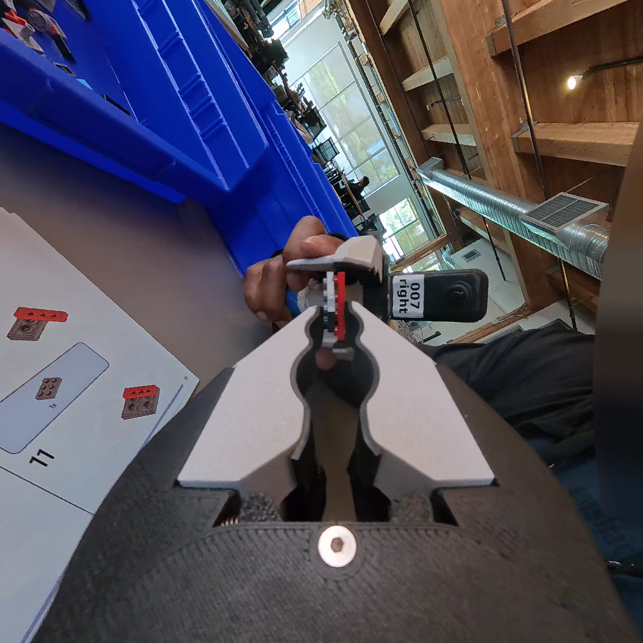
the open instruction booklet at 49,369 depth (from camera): 5.5 in
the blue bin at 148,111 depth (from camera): 12.3 in
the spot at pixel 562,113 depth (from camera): 145.0 in
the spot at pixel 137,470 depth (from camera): 2.6 in
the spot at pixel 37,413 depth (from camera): 5.0 in
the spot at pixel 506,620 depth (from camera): 1.5 in
